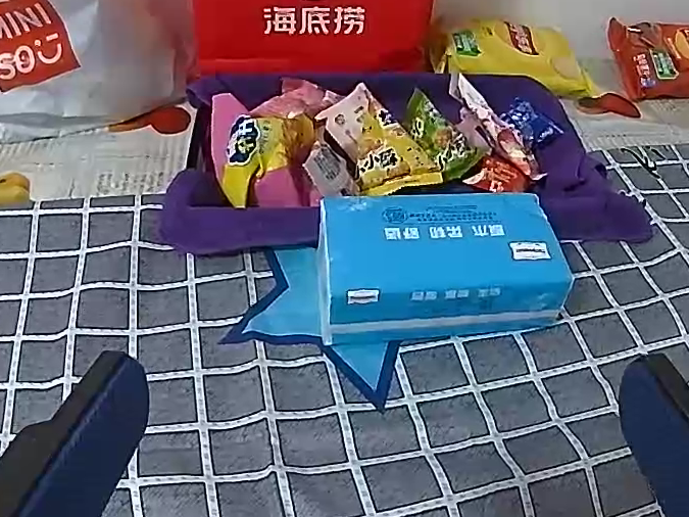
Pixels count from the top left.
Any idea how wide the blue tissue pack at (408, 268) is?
9.2 cm
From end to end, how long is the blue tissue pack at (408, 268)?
15.7 cm
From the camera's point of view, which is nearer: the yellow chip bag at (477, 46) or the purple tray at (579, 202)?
The purple tray
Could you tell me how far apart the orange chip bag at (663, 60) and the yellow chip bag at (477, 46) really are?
24.4 cm
